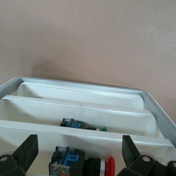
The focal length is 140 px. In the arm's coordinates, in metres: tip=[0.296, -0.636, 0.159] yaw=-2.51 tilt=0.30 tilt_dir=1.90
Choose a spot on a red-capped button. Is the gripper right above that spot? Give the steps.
Red-capped button: pixel (81, 165)
Going straight down, the gripper lands at: (81, 138)
Error right in the image ≈ 0.001 m
Error up in the image ≈ -0.026 m
Image right, in the arm's axes = (cos(yaw), sin(yaw)) = (cos(-2.51), sin(-2.51)) = (-0.807, -0.590)
Image up, in the arm's axes = (-sin(yaw), cos(yaw)) = (0.590, -0.807)
Move = error right × image right + error up × image up = 0.001 × (-0.807, -0.590) + (-0.026) × (0.590, -0.807) = (-0.016, 0.020) m
New position = tip + move = (0.296, -0.636) + (-0.016, 0.020) = (0.280, -0.616) m
Length of the move = √((-0.016)² + 0.020²) = 0.026 m
Lined up (within 0.02 m)? 0.026 ≥ 0.02, so no
